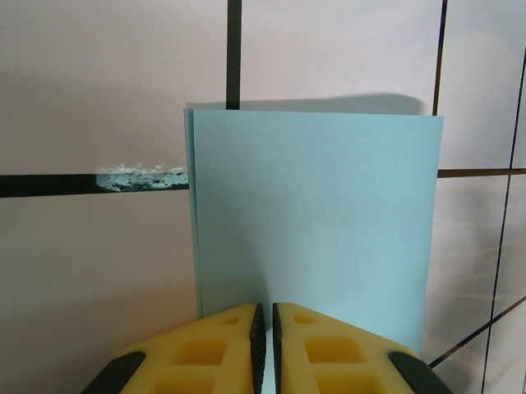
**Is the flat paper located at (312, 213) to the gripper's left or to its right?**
right

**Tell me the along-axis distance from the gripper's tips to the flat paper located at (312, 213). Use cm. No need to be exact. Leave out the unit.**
2

